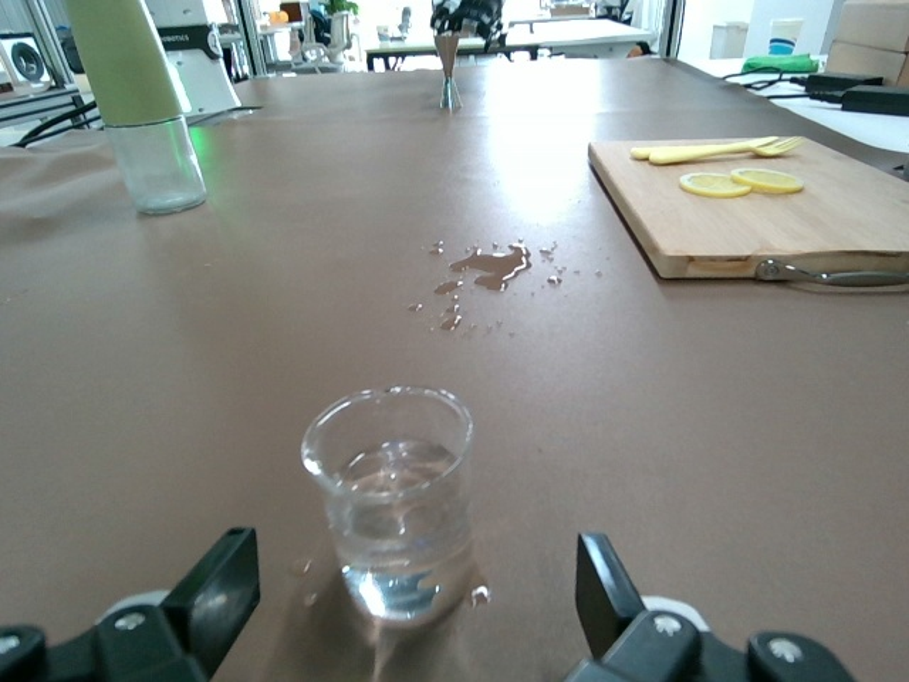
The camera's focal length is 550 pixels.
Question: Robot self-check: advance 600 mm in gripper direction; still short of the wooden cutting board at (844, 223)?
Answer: no

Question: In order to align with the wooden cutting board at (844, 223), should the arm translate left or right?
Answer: right

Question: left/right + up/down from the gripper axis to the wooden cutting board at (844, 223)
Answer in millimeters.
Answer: right by 286 mm; up by 118 mm

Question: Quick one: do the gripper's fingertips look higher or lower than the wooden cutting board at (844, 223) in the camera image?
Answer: lower

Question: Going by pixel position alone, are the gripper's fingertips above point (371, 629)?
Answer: yes

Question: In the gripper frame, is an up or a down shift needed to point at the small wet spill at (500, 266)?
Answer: up

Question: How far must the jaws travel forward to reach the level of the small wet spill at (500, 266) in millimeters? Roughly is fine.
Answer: around 241 mm

